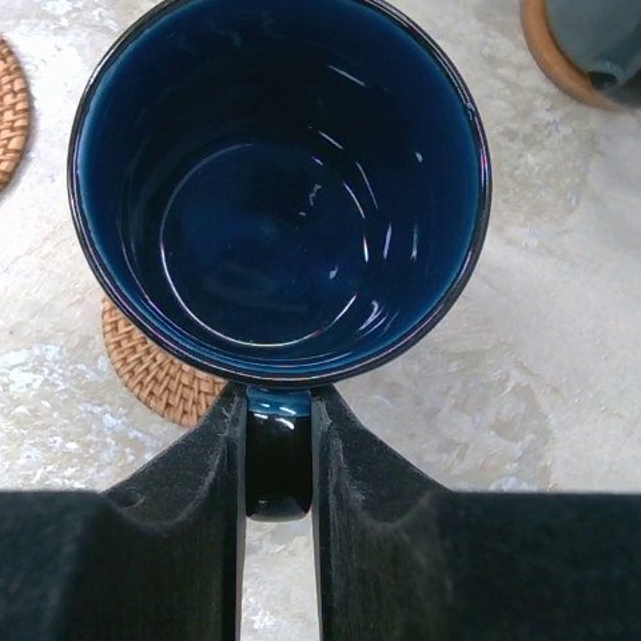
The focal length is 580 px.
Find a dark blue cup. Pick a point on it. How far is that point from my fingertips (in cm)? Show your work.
Where the fingertips would meet: pixel (279, 389), depth: about 15.0 cm
Dark blue cup: pixel (281, 174), depth: about 17.5 cm
Forward = object depth - fingertip depth = 17.5 - 15.0 = 2.5 cm
Right of the fingertips: about 0.0 cm
Down from the fingertips: about -6.2 cm
Total distance = sqrt(forward^2 + right^2 + down^2) = sqrt(2.5^2 + 0.0^2 + (-6.2)^2) = 6.7 cm
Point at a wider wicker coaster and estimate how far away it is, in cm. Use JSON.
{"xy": [178, 390], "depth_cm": 23.4}
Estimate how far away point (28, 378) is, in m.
0.23
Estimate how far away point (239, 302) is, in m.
0.18
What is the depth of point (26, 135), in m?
0.24
